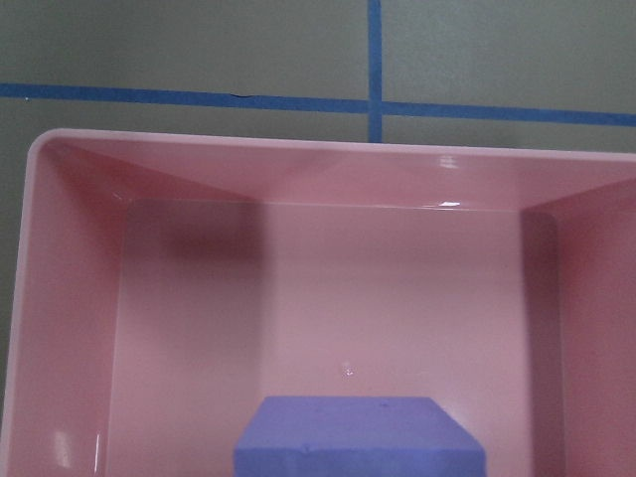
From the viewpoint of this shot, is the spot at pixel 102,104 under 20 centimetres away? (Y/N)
N
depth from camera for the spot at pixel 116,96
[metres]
Somewhere near 0.327 metres.
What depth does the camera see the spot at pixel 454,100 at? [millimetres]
341 millimetres, roughly.
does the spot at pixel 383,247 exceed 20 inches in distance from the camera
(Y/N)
N
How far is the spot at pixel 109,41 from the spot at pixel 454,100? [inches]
Around 10.0 inches.
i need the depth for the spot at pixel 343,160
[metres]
Somewhere near 0.237 metres.
